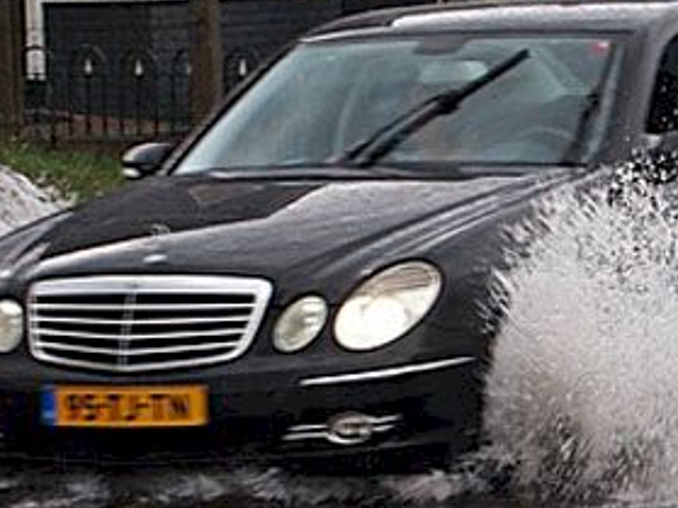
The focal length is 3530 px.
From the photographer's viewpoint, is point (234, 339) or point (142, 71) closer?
point (234, 339)

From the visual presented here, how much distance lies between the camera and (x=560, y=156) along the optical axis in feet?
37.0

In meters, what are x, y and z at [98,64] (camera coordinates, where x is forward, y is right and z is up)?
(23.63, -1.60, 1.26)

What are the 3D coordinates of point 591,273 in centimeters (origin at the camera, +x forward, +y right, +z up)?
(1047, 75, -6)

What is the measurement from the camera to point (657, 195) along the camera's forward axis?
11.1m

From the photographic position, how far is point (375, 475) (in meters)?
10.2

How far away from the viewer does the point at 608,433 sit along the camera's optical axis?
10.3 metres

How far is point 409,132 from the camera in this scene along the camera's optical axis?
11.5 m

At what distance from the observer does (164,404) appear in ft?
33.3

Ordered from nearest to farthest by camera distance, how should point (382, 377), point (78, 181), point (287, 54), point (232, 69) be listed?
point (382, 377) < point (287, 54) < point (78, 181) < point (232, 69)

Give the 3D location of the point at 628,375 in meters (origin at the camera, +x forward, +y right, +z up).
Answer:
(10.30, 0.85, -0.36)

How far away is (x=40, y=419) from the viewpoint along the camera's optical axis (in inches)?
408

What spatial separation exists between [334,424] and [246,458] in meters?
0.28

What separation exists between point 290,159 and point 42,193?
590 centimetres

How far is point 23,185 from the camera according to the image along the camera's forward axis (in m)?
16.4

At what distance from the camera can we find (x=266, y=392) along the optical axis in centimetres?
1007

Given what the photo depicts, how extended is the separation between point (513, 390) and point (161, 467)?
1.05 meters

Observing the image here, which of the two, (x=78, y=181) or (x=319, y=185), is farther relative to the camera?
(x=78, y=181)

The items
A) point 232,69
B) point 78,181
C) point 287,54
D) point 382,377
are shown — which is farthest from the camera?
point 232,69

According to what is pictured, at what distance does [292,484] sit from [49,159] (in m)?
10.3

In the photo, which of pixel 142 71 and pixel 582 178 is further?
pixel 142 71

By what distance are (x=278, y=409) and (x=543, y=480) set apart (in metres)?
0.82

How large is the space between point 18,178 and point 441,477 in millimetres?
7013
